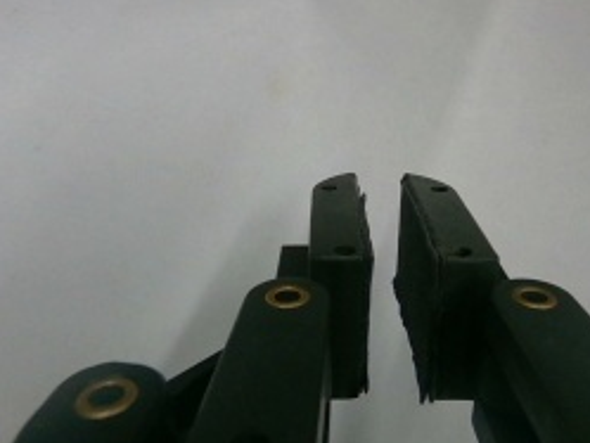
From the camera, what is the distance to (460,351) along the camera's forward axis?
3.11 inches

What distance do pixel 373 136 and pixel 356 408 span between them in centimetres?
7.8

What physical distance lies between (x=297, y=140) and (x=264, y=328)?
0.091 meters

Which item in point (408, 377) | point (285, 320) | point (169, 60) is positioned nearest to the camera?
point (285, 320)

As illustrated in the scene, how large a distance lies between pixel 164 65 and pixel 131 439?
0.125 metres

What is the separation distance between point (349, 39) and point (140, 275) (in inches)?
3.92

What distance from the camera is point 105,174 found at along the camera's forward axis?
139 mm

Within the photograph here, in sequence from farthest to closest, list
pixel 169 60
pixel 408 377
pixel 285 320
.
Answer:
pixel 169 60 → pixel 408 377 → pixel 285 320

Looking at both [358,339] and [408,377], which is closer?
[358,339]

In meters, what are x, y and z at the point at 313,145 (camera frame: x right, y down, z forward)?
(0.006, -0.022, 0.150)

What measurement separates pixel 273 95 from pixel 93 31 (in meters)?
0.055

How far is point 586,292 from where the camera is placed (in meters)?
0.141

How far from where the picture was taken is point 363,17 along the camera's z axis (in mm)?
174

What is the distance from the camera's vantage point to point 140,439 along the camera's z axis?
0.173 ft

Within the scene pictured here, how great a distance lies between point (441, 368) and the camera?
3.16 inches

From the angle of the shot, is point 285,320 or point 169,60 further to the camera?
point 169,60

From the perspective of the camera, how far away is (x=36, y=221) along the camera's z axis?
13.1cm

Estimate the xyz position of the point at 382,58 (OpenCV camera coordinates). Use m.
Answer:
(0.029, -0.053, 0.168)

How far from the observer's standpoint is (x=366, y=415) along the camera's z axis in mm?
120

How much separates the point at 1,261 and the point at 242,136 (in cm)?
6.7

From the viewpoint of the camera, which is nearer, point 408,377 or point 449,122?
point 408,377

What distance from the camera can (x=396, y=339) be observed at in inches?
5.06

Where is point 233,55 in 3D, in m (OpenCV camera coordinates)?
(-0.018, -0.050, 0.160)
